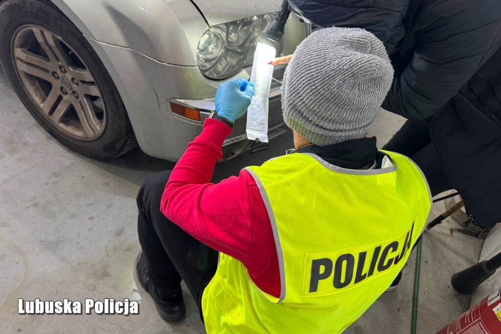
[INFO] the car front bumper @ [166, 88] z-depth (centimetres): 136.1
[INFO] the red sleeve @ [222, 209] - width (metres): 0.170
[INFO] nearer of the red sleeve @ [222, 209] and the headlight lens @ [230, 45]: red sleeve
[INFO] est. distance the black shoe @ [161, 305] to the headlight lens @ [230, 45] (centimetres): 86.1
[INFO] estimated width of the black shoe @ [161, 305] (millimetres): 91
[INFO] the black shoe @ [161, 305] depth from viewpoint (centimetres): 135.5
